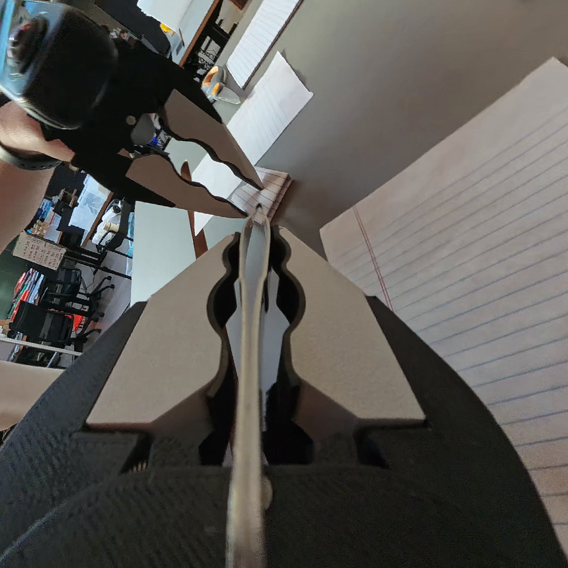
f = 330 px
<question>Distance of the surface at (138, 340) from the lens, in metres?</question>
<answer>The distance between the lens and the surface at (138, 340) is 0.080 metres.</answer>
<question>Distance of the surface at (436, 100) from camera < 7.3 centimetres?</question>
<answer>no</answer>
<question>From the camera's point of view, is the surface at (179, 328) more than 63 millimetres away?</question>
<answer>yes</answer>
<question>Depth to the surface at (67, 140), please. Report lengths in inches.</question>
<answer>From the lens, the surface at (67, 140) is about 7.6 inches away.</answer>
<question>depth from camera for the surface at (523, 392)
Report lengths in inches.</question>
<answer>The surface at (523, 392) appears at a camera distance of 4.7 inches.</answer>
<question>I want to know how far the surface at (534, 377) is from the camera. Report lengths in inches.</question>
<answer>Looking through the camera, the surface at (534, 377) is about 4.6 inches away.</answer>
